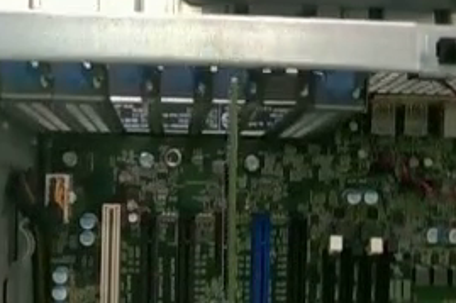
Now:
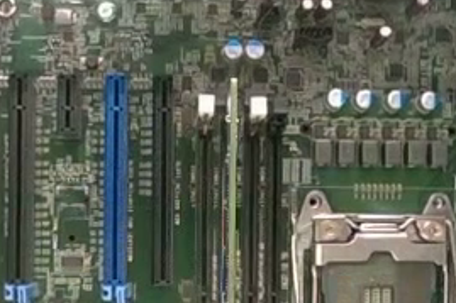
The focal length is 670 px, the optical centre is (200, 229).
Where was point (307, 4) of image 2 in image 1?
[413, 162]
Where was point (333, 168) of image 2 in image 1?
[428, 288]
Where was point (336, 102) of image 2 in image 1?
[433, 239]
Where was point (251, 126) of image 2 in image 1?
[368, 258]
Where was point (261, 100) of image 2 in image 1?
[378, 241]
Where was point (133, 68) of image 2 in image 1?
[272, 207]
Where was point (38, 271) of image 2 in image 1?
out of view
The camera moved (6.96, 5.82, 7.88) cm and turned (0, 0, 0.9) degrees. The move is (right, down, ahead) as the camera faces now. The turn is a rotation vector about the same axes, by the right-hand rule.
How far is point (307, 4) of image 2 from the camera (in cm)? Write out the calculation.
Same point in image 1: (413, 162)
Lens distortion: small
Without the rotation = (413, 162) rotated by (0, 0, -0.9) degrees = (412, 159)
Disparity in y = 159 − 4 = 155 px
Pixels from centre = 159 − 229 = -70 px
Depth = (focal length × move down − pixels from centre × move ahead) / disparity = (670 × 5.82 − (-70) × 7.88) / 155 = (3899.4 − (-551.6)) / 155 = 4451 / 155 = 28.7 cm
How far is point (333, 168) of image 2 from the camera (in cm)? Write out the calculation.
Same point in image 1: (428, 288)
Lens distortion: small
Without the rotation = (428, 288) rotated by (0, 0, -0.9) degrees = (429, 284)
Disparity in y = 284 − 168 = 116 px
Pixels from centre = 284 − 229 = 55 px
Depth = (focal length × move down − pixels from centre × move ahead) / disparity = (670 × 5.82 − 55 × 7.88) / 116 = (3899.4 − 433.4) / 116 = 3466 / 116 = 29.9 cm
